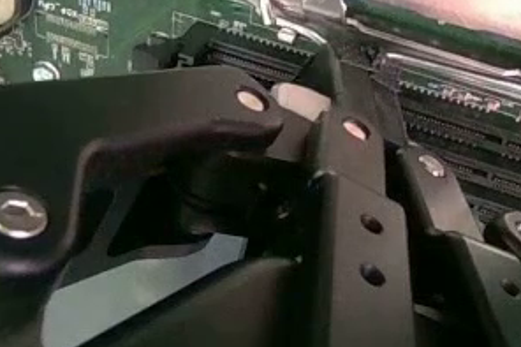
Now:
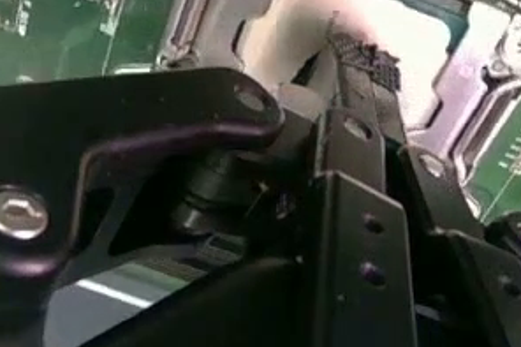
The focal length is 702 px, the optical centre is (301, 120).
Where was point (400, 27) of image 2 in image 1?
out of view
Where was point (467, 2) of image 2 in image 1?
out of view
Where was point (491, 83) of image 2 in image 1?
out of view
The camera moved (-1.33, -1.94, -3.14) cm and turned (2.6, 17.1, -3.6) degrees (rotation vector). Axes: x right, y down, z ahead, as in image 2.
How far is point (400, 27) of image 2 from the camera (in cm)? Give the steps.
Match in image 1: out of view, so can't triangulate
Depth ≈ 15.5 cm
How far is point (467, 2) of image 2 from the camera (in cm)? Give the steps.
Match in image 1: out of view, so can't triangulate
Depth ≈ 15.4 cm
